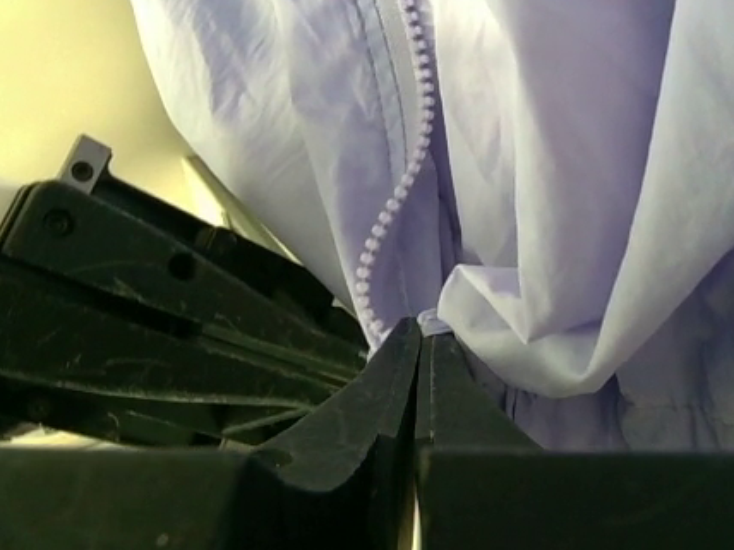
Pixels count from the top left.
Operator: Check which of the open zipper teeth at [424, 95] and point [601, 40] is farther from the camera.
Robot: the open zipper teeth at [424, 95]
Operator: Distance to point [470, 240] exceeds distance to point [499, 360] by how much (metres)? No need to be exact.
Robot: 0.03m
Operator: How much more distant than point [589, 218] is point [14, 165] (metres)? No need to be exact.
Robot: 0.58m
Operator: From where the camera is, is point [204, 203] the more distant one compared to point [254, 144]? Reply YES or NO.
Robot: YES
